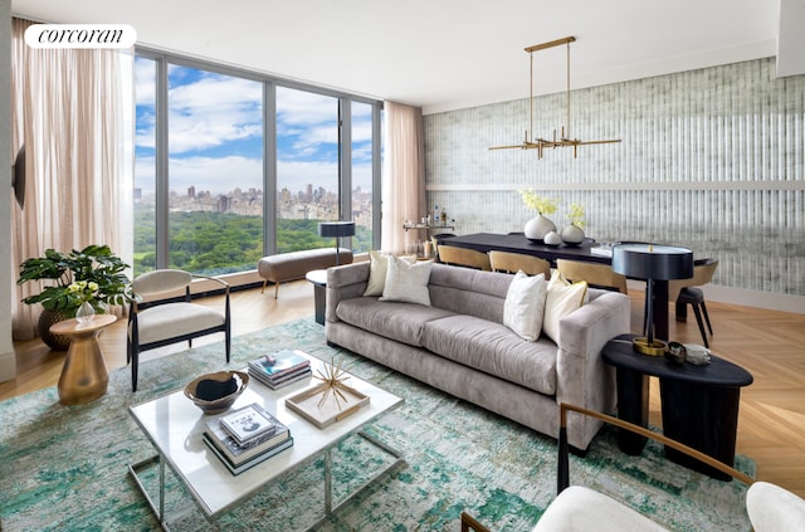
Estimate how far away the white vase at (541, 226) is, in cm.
485.2
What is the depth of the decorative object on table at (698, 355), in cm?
209.6
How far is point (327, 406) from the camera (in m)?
2.004
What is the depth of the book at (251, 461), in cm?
165.0
